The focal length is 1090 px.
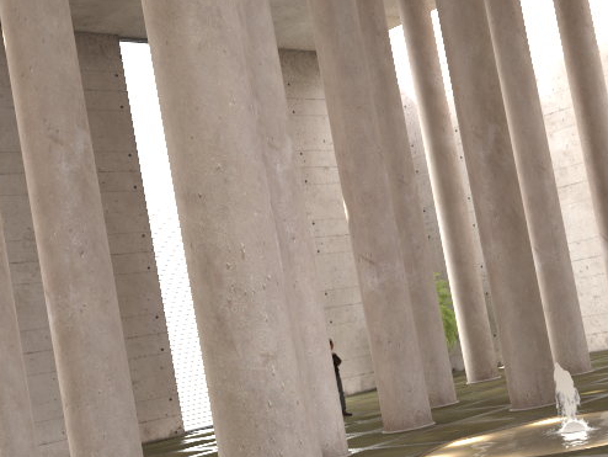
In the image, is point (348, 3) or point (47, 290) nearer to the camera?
point (47, 290)

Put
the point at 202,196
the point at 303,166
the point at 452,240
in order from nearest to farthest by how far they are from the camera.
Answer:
the point at 202,196 < the point at 452,240 < the point at 303,166

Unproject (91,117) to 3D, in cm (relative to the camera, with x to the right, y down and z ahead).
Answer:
(-529, -278, 2827)

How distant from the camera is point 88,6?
26.8 meters

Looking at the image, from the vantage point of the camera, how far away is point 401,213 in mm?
21395

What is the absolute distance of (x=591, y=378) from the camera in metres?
20.7

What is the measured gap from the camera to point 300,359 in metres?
12.7

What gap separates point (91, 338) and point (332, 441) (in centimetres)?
403

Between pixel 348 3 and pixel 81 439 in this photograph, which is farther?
pixel 348 3

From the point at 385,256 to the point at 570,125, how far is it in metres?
14.2

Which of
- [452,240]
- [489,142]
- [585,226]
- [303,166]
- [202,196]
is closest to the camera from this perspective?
[202,196]

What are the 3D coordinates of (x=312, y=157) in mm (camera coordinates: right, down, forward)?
(262, -2135, 32899)

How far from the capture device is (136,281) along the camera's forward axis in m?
28.1

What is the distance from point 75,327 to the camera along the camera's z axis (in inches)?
503

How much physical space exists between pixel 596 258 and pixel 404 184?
10271mm

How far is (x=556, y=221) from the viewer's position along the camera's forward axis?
22.9 m

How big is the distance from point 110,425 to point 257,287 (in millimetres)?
4396

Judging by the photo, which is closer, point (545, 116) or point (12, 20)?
point (12, 20)

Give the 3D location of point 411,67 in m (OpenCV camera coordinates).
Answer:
(2.73, -4.08, 27.58)

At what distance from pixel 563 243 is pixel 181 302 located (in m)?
10.9

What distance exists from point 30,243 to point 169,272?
4028 millimetres

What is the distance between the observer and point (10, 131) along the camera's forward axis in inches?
1053

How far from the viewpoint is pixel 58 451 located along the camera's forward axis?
84.9 feet
